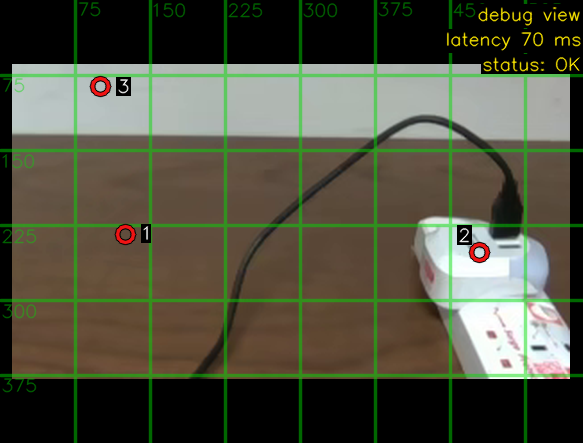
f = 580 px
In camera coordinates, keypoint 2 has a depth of 13.5 inches.
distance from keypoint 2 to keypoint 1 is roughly 10.4 inches
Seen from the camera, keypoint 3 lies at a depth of 23.2 inches.
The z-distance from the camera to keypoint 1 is 17.8 inches.
